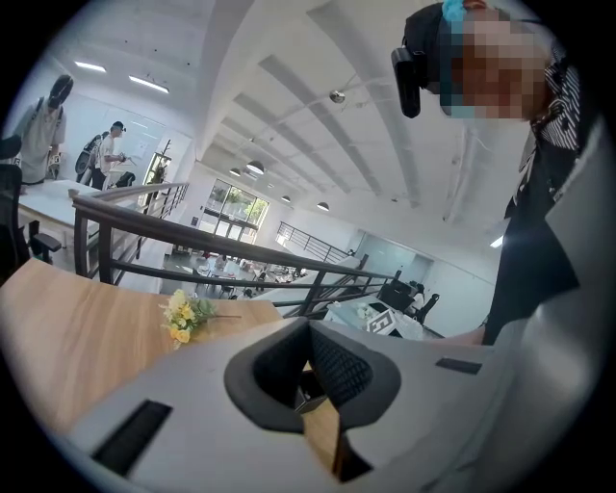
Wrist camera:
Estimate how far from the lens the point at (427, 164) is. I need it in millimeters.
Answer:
2422 mm
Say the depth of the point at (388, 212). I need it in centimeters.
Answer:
490.7 cm
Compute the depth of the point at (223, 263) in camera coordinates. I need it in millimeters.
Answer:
5477 mm
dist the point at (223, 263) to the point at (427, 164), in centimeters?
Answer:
728.8 cm
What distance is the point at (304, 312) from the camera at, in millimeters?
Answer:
1299 mm
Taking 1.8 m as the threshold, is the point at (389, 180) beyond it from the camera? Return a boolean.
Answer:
True
